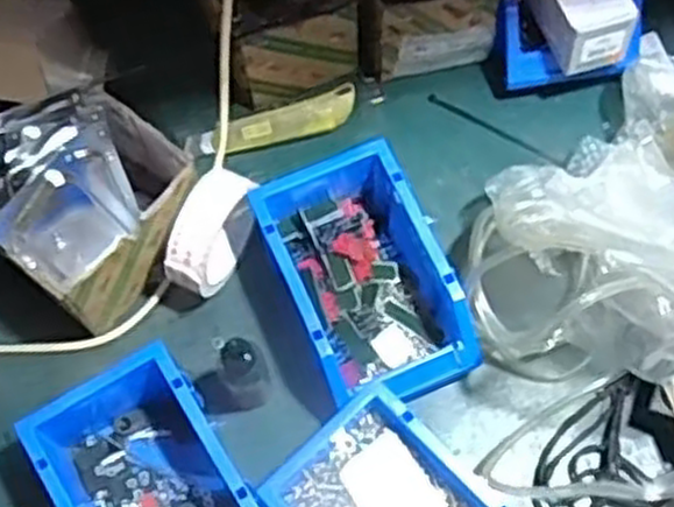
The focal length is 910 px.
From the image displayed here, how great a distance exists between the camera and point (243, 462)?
0.677m

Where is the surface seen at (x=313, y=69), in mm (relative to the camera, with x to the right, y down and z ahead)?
(-20, -155, 774)

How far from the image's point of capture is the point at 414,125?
0.784 m

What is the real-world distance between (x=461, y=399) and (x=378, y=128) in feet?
0.814

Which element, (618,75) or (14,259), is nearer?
(14,259)

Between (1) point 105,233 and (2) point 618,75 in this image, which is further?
(2) point 618,75

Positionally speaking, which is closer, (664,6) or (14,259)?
(14,259)

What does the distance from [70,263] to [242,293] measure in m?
0.136

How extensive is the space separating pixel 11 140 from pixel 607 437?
48.4cm

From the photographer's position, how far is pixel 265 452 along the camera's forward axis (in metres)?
0.681

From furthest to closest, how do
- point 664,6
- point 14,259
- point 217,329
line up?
point 664,6, point 217,329, point 14,259

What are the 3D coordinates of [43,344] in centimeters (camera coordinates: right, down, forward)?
(-23.1, 7.2, 71.5)

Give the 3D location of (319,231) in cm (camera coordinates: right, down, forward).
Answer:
(-1.3, -1.7, 70.2)

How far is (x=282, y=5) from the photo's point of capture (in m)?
0.802

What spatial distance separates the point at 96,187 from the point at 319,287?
7.15 inches

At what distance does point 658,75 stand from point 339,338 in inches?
13.26

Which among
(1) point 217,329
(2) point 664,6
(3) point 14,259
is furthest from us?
(2) point 664,6

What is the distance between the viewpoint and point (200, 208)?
67.2 cm

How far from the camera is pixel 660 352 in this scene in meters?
0.657

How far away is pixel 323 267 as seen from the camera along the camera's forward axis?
696 mm

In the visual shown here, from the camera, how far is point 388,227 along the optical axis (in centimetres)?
72.4

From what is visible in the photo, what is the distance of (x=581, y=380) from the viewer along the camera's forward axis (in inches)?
27.08

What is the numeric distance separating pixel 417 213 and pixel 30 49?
1.070 feet
